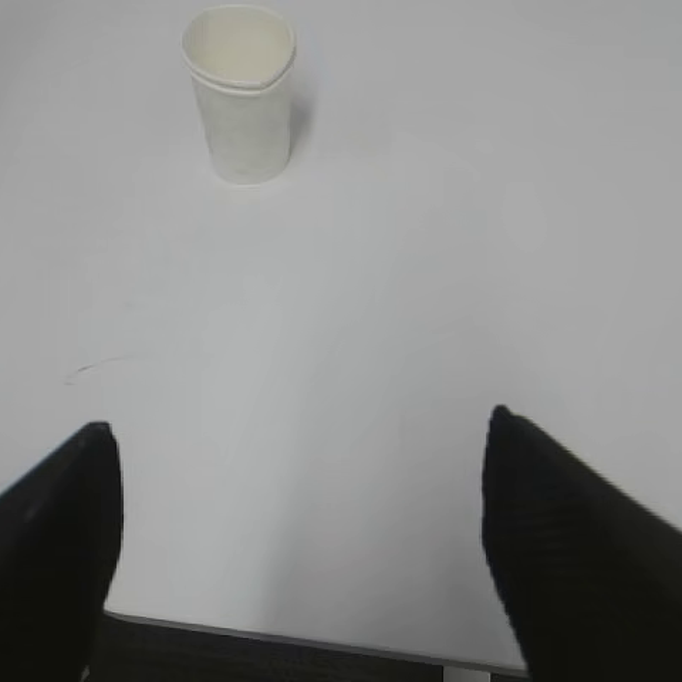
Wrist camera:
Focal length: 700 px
With the gripper as reference, the cup seen at 237,46 sits to the left.
Along the tool axis, the cup seen at 237,46 sits beyond the tool tip by 37.0 cm.
